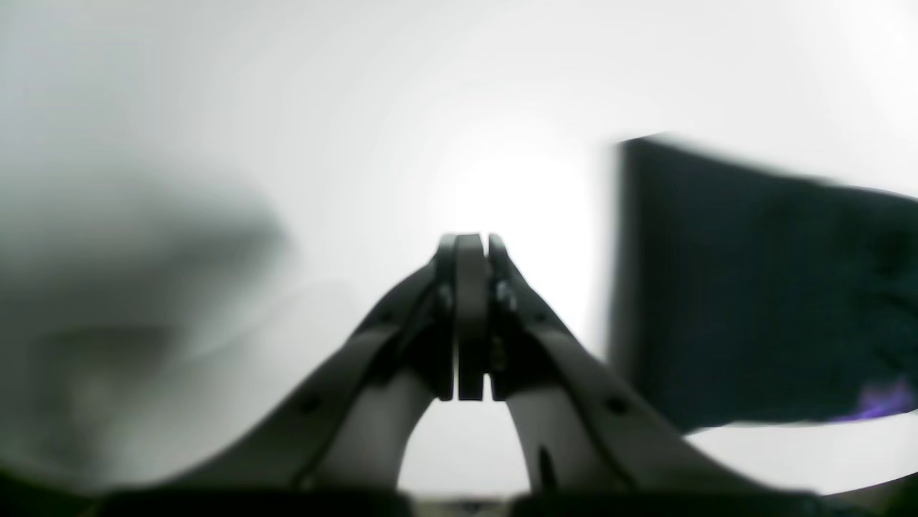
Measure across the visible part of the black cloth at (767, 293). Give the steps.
Physical size ≈ 17.4 cm
Endpoints: (760, 421), (775, 174)
Size in the image = √((775 - 760)² + (421 - 174)²) = 247 px
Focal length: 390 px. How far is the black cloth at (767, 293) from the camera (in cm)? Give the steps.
Depth = focal length · physical size / size in the image = 390 · 17.4 / 247 = 27.5 cm
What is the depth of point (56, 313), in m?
0.167
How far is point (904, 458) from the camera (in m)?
0.314
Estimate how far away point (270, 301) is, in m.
0.190
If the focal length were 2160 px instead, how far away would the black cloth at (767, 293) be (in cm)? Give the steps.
Depth = focal length · physical size / size in the image = 2160 · 17.4 / 247 = 152.2 cm
